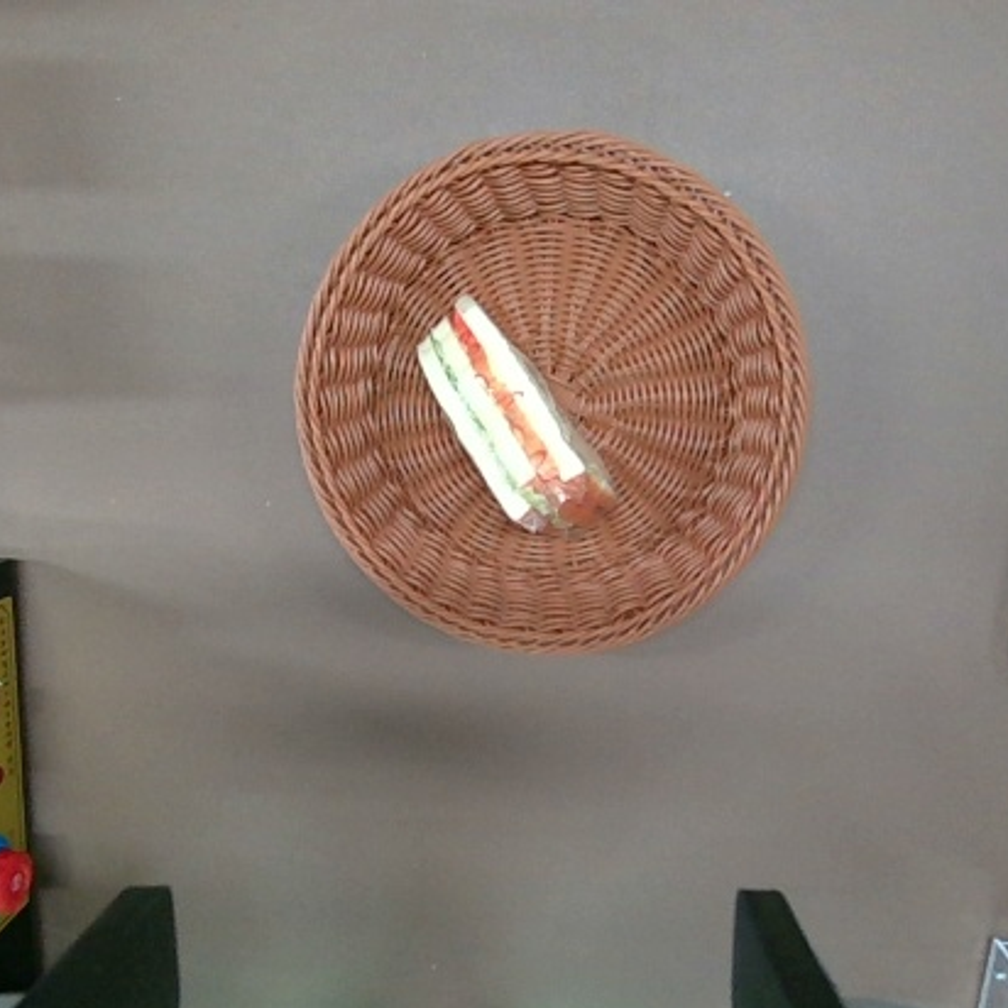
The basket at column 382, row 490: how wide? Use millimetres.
About 290 millimetres.
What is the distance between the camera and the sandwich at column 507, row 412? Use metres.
About 0.497 metres.
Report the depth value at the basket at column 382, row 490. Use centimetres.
About 59.3 centimetres.
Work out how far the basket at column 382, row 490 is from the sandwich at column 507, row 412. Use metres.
About 0.128 metres.
